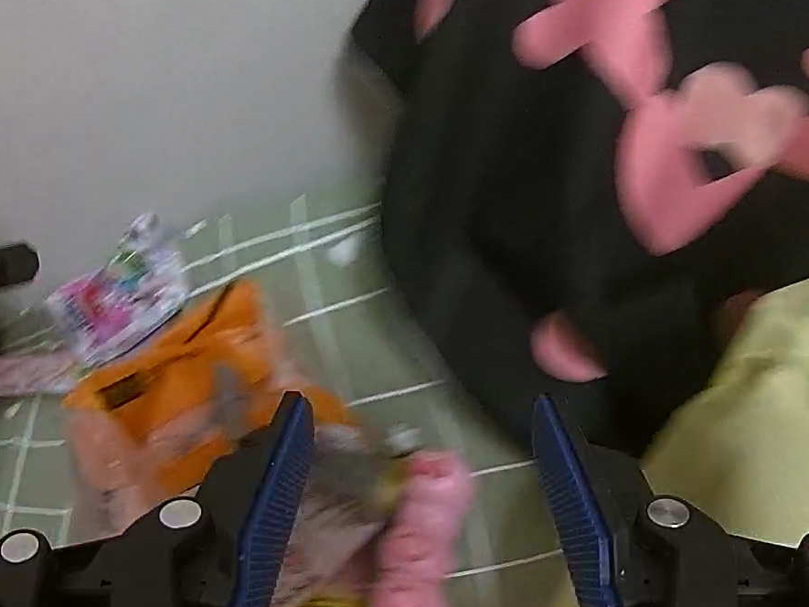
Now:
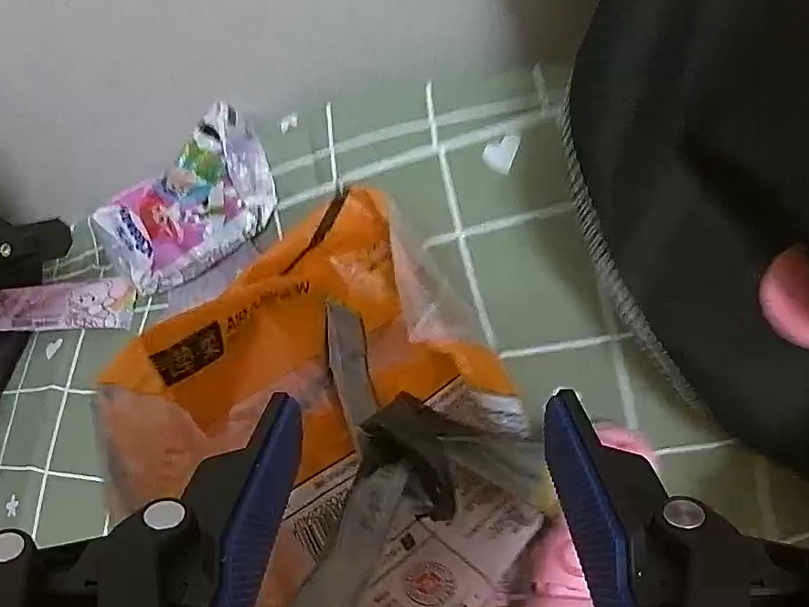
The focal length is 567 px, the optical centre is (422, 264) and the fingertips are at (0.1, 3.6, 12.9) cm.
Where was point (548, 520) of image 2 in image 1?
[389, 521]
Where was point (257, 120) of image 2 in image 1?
[173, 226]
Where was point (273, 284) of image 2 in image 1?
[179, 349]
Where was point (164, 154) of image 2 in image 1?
[100, 253]
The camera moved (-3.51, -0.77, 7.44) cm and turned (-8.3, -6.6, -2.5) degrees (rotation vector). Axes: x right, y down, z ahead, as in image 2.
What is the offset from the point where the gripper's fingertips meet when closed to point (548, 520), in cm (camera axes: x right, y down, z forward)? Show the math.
In image 1: (389, 521)
Lens distortion: too large to triangulate
Depth ≈ 17.7 cm
Right of the camera ≈ 4.3 cm
Down from the camera ≈ 8.8 cm
From the fingertips = (right, down, depth) − fingertips = (4.3, 8.8, 17.7) − (0.1, 3.6, 12.9) = (4.2, 5.2, 4.8) cm
Between the fingers? no
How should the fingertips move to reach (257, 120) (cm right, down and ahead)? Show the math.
In image 1: (173, 226)
Lens distortion: too large to triangulate
Depth ≈ 27.7 cm
Right of the camera ≈ -8.5 cm
Down from the camera ≈ -7.4 cm
From the fingertips = (right, down, depth) − fingertips = (-8.5, -7.4, 27.7) − (0.1, 3.6, 12.9) = (-8.6, -11.0, 14.8) cm
Between the fingers? no
